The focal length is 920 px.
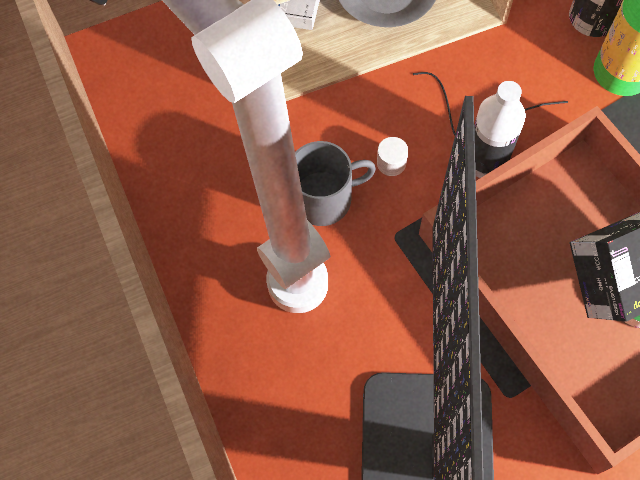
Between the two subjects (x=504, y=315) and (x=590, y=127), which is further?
(x=590, y=127)

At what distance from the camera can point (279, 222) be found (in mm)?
1033

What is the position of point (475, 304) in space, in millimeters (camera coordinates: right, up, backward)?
(133, -55, -785)

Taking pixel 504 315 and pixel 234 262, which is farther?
pixel 234 262

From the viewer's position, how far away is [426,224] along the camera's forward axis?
125.4cm

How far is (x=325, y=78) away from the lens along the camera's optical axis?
4.593 feet

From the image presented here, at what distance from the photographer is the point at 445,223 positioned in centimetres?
100.1

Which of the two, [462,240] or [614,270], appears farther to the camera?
[614,270]

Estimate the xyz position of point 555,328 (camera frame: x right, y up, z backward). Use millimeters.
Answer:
(322, -121, -1254)

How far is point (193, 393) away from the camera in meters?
1.05

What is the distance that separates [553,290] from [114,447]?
1.25 metres

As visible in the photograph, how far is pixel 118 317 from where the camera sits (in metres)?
2.26

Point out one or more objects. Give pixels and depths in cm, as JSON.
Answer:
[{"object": "cylinder", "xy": [392, 156], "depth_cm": 131.4}]

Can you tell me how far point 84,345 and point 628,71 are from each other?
4.770 ft

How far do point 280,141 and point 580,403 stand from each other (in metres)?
0.60

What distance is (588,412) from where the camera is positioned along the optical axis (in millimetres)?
1212

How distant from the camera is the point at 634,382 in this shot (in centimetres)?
122.5

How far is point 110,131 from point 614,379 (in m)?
0.81
